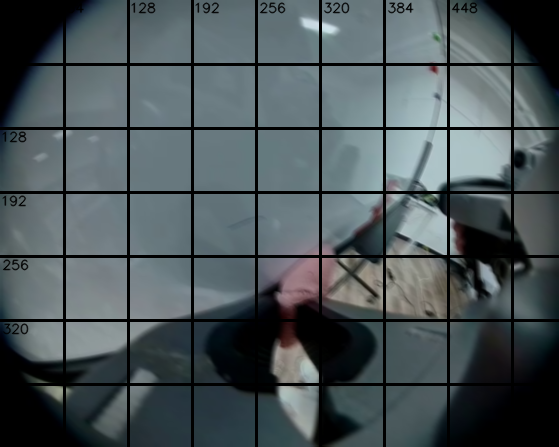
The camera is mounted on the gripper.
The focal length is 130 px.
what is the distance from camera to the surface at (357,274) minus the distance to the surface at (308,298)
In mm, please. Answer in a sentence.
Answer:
With the surface at (308,298) set to zero depth, the surface at (357,274) sits at 1016mm.
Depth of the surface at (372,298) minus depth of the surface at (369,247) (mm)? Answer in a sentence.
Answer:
The distance from the camera to the surface at (372,298) exceeds that to the surface at (369,247) by 693mm.
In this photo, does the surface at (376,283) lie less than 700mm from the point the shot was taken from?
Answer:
no
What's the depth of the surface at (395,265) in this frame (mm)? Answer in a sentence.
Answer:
The image puts the surface at (395,265) at a depth of 1224mm.
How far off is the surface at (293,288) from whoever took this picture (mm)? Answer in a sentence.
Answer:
From where the picture was taken, the surface at (293,288) is about 77mm away.
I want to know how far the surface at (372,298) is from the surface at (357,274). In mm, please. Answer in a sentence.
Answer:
The distance of the surface at (372,298) from the surface at (357,274) is about 264mm.
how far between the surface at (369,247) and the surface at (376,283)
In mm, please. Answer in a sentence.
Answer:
In the real scene, the surface at (369,247) and the surface at (376,283) are separated by 1264mm, point to point.
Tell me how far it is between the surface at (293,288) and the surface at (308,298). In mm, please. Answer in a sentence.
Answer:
The distance of the surface at (293,288) from the surface at (308,298) is about 11mm.
